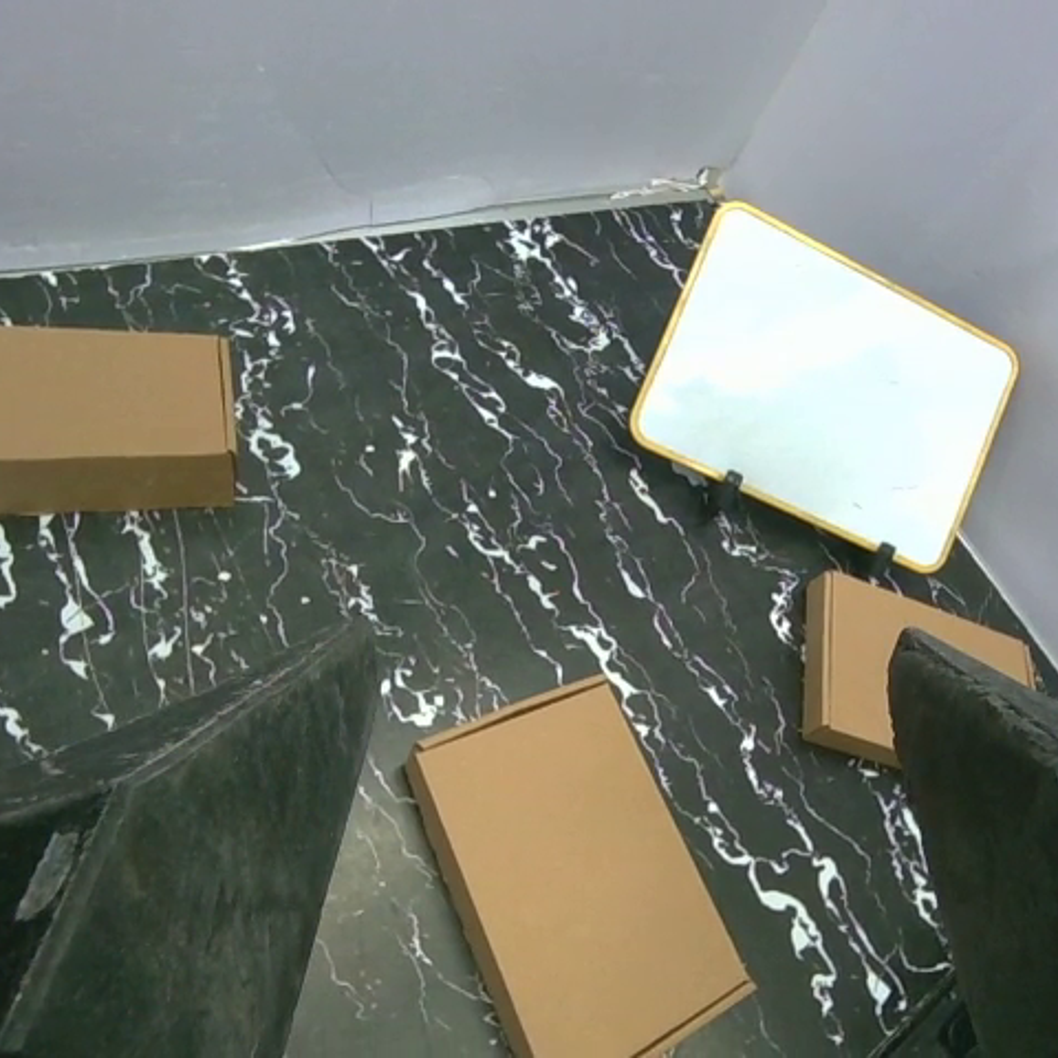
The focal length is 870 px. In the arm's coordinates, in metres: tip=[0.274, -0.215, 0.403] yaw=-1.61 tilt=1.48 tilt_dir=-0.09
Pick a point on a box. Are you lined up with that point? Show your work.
Box: at (594, 926)
Where the gripper would land if it went straight down: (326, 954)
Gap right in the picture ≈ 0.134 m
Gap up in the picture ≈ 0.018 m
Picture right, in the arm's axes = (cos(yaw), sin(yaw)) = (cos(-1.61), sin(-1.61)) = (-0.039, -0.999)
Picture up, in the arm's axes = (-sin(yaw), cos(yaw)) = (0.999, -0.039)
Move = gap right · picture right + gap up · picture up = 0.134 · (-0.039, -0.999) + 0.018 · (0.999, -0.039) = (0.013, -0.135) m
New position = tip + move = (0.274, -0.215) + (0.013, -0.135) = (0.287, -0.350) m
Distance to move = √(0.013² + (-0.135)²) = 0.136 m
Lined up (within 0.02 m)? 0.136 ≥ 0.02, so no
